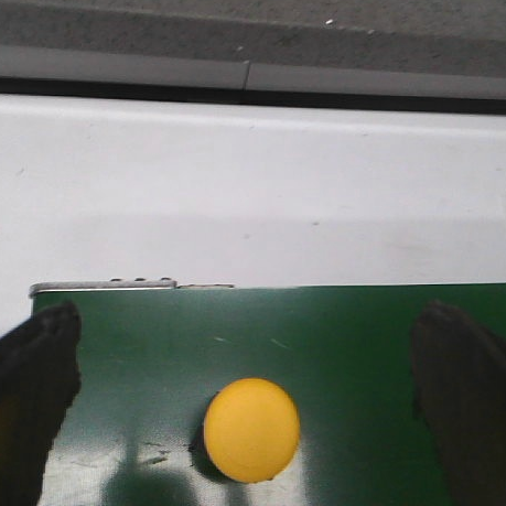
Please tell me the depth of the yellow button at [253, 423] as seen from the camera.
232 mm

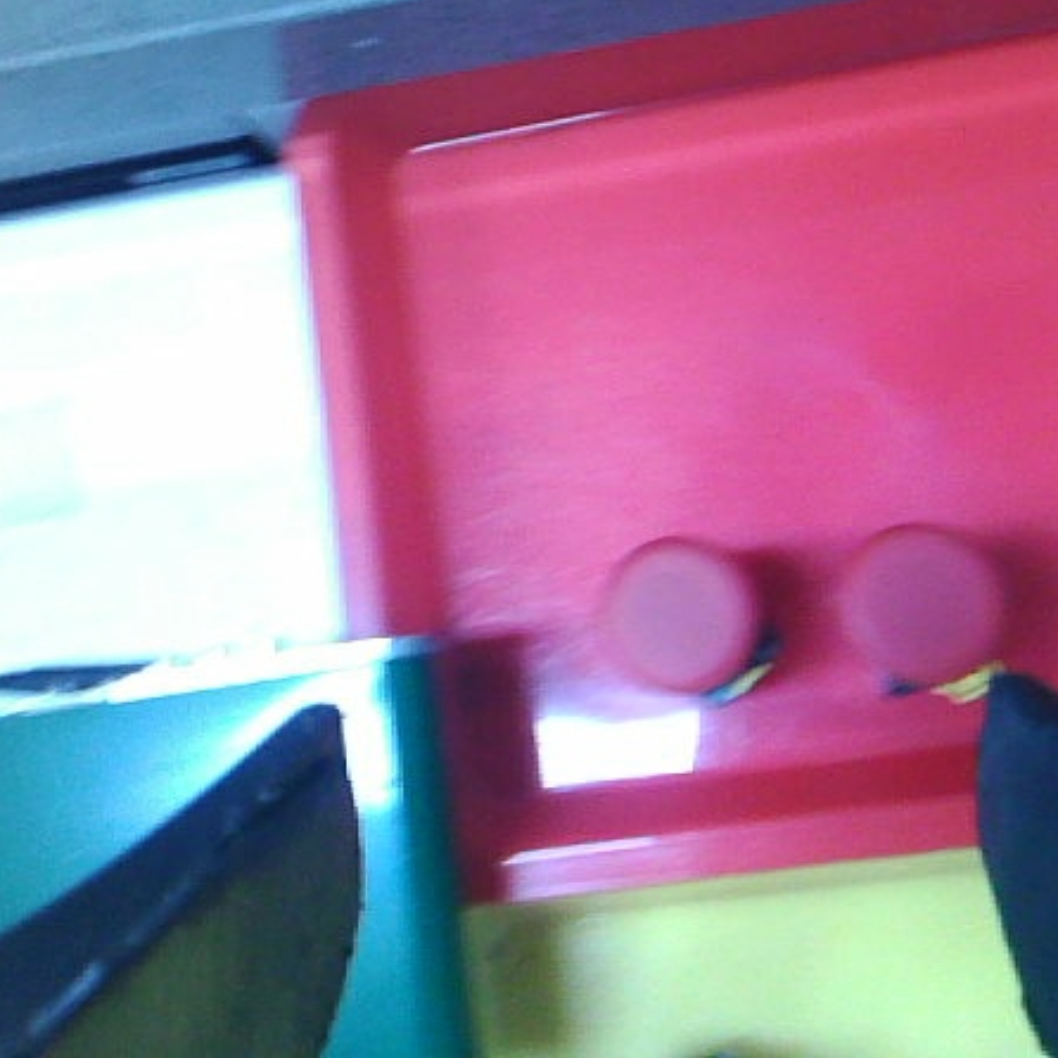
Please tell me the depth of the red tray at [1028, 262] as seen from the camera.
355 mm

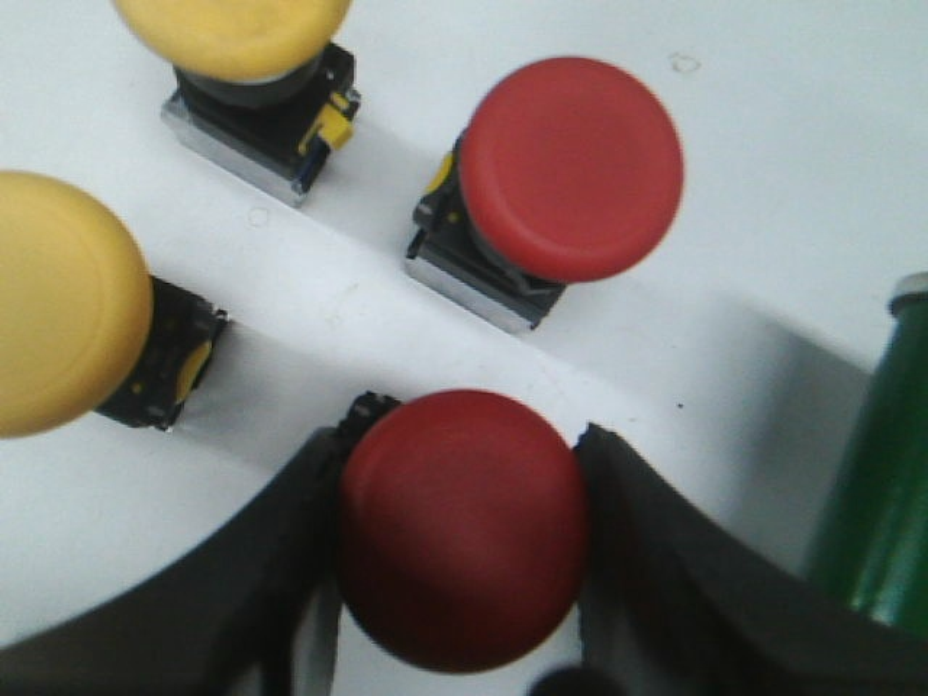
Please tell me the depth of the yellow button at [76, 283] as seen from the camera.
101 mm

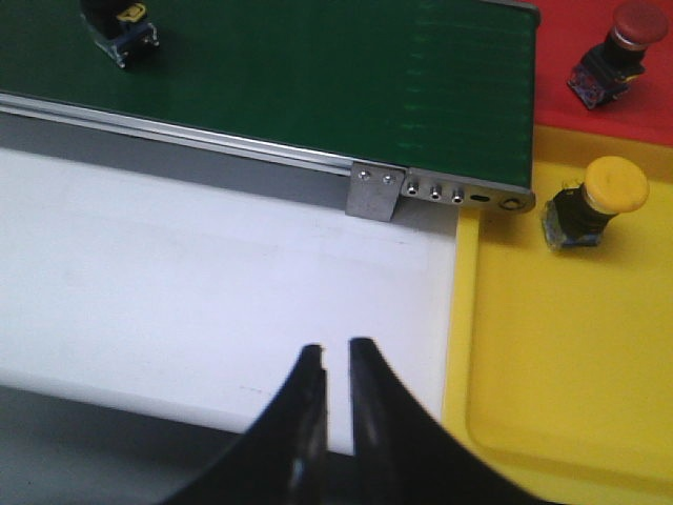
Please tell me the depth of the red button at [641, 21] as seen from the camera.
361 mm

